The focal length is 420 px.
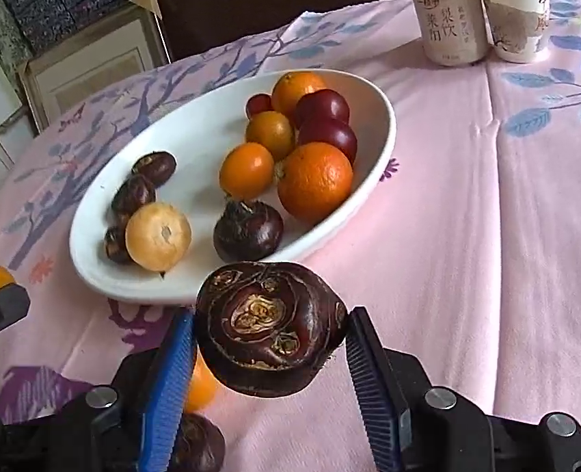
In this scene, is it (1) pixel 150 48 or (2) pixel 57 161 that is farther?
(1) pixel 150 48

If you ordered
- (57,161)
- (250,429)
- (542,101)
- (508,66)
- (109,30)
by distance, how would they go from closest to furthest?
(250,429) < (542,101) < (508,66) < (57,161) < (109,30)

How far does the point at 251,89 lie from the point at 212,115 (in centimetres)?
4.6

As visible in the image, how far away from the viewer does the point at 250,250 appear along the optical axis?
0.228 m

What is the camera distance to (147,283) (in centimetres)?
25.7

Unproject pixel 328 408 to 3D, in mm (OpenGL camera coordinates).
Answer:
(17, -77, -177)

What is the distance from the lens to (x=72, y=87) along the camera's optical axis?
1.240 meters

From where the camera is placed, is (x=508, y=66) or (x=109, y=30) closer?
(x=508, y=66)

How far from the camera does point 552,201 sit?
203mm

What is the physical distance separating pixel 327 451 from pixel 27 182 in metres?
0.533

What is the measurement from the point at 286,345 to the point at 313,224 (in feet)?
0.446

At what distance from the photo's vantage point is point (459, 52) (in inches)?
13.03

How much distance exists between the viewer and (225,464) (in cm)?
17.1

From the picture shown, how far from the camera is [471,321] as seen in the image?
0.588 feet

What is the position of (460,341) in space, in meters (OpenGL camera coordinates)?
(0.076, -0.048, -0.175)

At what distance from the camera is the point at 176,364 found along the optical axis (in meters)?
0.093

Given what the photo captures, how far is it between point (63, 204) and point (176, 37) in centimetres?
92.3

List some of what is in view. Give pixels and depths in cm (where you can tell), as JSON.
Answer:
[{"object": "paper cup", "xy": [513, 7], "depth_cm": 27.3}, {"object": "dark brown water chestnut", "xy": [271, 327]}, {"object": "drink can", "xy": [448, 15], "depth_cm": 30.9}]
